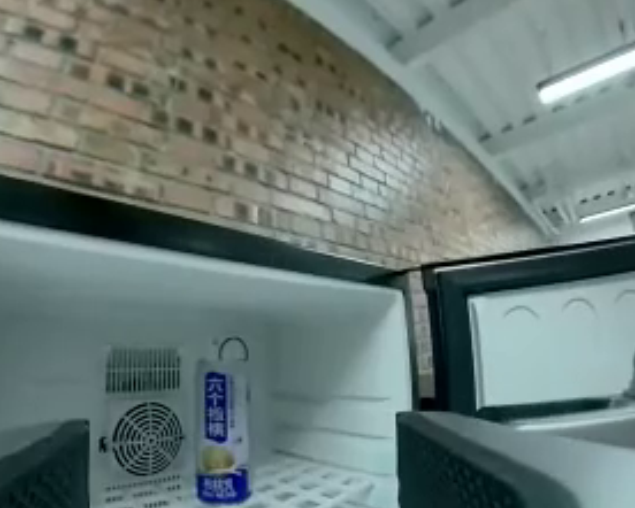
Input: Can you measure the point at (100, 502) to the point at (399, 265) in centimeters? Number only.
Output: 128.7
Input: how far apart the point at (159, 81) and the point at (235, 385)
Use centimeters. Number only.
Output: 76.7
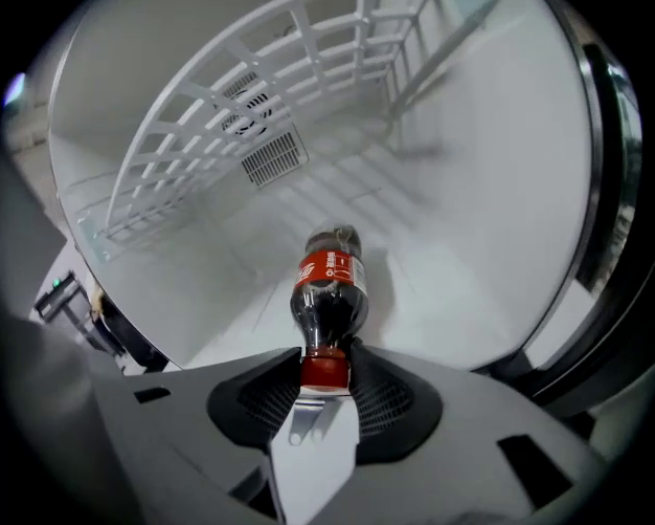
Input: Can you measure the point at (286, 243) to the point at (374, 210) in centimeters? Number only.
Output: 16.3
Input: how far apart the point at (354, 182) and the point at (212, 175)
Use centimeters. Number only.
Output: 24.5
